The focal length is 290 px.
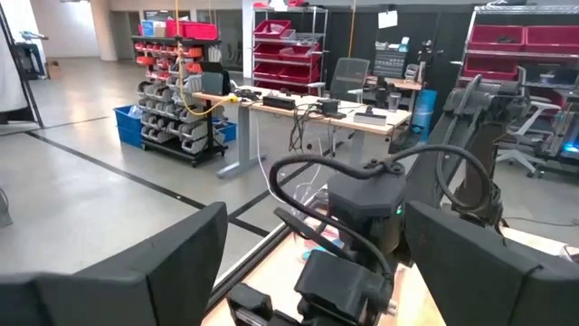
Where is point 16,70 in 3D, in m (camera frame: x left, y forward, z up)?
(3.374, 3.560, 1.169)

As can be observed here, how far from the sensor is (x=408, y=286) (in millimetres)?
555

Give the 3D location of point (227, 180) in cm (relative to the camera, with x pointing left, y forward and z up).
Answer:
(61.7, 281.5, -14.4)

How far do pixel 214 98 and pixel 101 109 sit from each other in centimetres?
313.8

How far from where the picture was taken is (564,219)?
97.31 inches

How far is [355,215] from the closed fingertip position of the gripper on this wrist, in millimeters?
134

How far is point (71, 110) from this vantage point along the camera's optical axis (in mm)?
4412

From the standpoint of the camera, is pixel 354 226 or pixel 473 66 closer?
pixel 354 226

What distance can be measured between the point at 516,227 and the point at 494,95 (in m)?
2.565

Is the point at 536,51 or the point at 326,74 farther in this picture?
the point at 326,74

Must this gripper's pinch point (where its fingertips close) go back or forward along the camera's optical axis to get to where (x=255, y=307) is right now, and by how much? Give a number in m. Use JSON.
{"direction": "forward", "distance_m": 0.133}

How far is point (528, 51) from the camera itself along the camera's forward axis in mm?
3537

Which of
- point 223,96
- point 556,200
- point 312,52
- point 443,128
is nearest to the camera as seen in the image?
point 443,128

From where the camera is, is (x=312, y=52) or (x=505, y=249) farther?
(x=312, y=52)

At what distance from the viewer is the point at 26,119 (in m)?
3.728

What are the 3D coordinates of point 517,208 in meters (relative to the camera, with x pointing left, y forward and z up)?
(-2.024, 2.604, -0.387)

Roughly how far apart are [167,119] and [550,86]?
432.3 cm

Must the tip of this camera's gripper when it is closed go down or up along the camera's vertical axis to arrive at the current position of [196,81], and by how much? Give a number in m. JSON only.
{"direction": "up", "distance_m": 0.784}

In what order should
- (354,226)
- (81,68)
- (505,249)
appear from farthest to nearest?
(81,68) → (354,226) → (505,249)

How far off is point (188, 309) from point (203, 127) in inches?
122.55

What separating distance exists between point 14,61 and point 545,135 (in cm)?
641.2

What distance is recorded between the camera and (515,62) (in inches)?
142.16

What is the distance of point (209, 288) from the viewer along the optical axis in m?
0.090

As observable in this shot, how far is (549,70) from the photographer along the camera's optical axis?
11.324 ft

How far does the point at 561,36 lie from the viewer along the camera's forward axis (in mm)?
3427

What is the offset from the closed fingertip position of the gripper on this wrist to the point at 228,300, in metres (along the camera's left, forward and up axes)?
(0.066, 0.147, -0.099)

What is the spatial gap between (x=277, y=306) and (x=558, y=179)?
4053 mm
